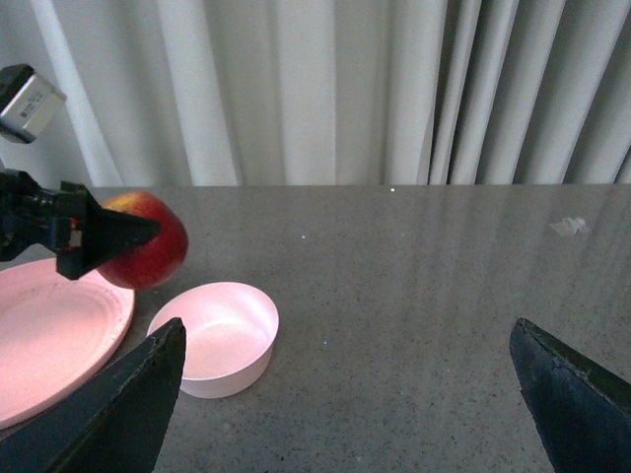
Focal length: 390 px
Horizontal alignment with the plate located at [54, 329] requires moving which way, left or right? Pretty sure it's left.
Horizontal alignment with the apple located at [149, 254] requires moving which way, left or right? Pretty sure it's left.
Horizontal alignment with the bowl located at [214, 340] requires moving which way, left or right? Pretty sure it's left.
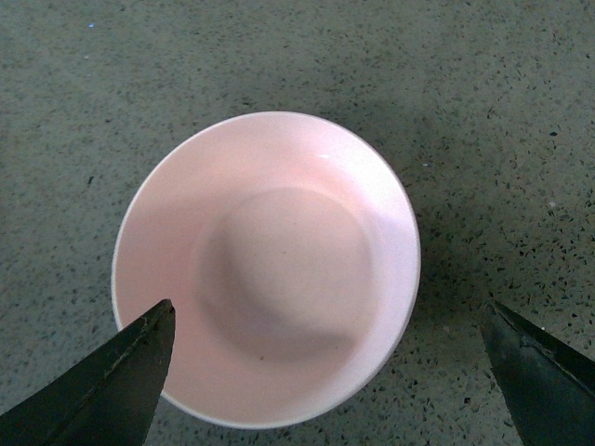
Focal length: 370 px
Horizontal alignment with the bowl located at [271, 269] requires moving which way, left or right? Pretty sure it's left.
